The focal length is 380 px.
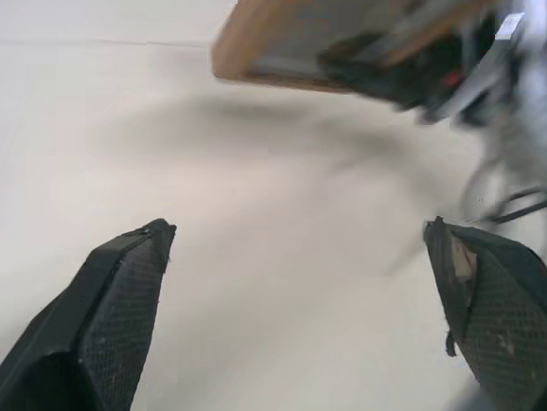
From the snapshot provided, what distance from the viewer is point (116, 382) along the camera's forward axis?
0.067 meters

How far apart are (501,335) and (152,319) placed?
7.5 cm

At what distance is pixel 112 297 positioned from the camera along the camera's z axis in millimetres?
66

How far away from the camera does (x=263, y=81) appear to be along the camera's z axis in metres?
0.257

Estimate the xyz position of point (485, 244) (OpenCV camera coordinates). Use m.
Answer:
(0.043, 0.008, 0.076)

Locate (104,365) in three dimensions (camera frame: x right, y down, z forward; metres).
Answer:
(-0.029, 0.027, 0.063)

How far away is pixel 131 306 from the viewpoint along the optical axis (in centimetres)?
7.4

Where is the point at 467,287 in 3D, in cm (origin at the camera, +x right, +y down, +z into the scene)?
(4.2, 1.8, 8.1)

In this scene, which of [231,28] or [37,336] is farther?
[231,28]

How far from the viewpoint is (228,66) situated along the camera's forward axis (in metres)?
0.232

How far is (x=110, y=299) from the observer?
65mm

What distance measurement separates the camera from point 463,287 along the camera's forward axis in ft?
0.272

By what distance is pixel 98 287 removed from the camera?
6.5 cm

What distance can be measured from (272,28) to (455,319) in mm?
170

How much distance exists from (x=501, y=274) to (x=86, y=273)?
0.253ft

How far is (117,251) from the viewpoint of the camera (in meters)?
0.074

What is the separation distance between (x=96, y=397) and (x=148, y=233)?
0.125 feet

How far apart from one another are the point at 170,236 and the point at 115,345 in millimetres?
43
